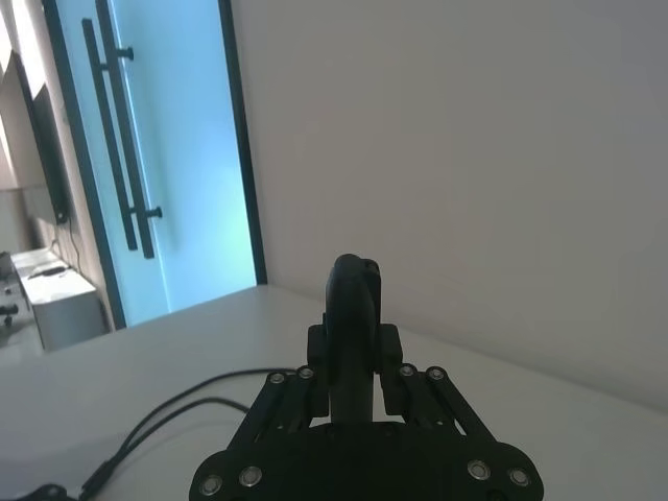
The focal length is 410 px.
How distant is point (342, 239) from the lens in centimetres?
67.6

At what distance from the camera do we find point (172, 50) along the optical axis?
1025 mm

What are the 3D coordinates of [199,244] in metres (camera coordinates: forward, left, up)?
(1.133, 0.376, 0.016)

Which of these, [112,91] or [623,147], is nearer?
[623,147]

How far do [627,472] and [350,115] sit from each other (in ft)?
1.697

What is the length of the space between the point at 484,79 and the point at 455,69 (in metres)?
0.040

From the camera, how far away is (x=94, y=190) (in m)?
1.820

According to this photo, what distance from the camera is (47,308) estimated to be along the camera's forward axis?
1.836m

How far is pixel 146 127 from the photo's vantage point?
1260 millimetres

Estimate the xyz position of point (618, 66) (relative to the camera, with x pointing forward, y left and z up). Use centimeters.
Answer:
(36.4, -25.4, 16.6)

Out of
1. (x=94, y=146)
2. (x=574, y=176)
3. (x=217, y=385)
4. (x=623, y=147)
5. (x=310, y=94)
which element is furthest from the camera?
(x=94, y=146)

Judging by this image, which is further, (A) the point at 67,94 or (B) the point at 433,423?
(A) the point at 67,94

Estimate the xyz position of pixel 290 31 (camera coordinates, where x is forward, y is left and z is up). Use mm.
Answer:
(666, 74, 357)

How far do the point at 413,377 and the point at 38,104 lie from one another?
2875 millimetres

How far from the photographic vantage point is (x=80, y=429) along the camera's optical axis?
0.432 meters

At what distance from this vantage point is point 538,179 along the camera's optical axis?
0.436 m

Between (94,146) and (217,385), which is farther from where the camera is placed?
(94,146)

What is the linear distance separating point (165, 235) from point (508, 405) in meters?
1.184

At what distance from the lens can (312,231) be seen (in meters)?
0.729

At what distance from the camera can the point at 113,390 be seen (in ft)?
1.614

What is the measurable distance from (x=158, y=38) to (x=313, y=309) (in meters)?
0.880

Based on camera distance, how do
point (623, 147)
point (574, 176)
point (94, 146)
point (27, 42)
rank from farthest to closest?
point (27, 42) → point (94, 146) → point (574, 176) → point (623, 147)

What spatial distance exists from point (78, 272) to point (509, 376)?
240.2 centimetres
